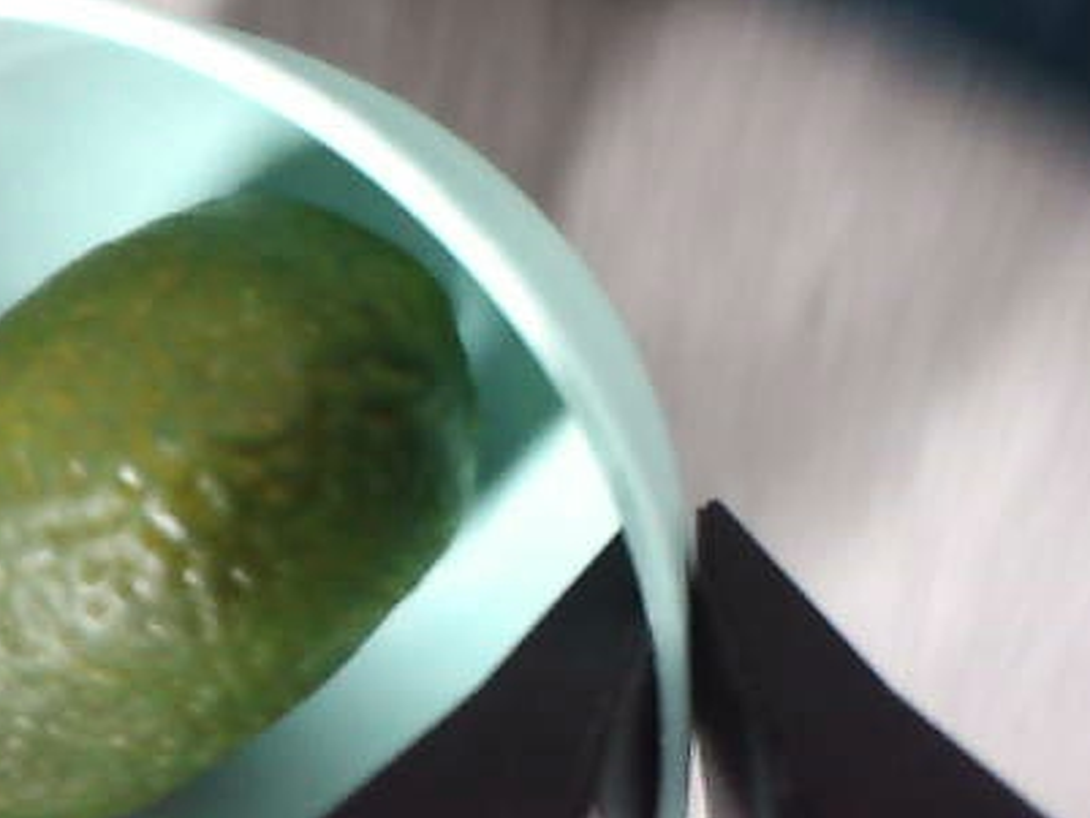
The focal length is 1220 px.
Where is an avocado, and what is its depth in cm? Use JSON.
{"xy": [137, 501], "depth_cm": 11.1}
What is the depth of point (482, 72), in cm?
17.2
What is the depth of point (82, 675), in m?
0.111
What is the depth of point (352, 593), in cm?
12.3
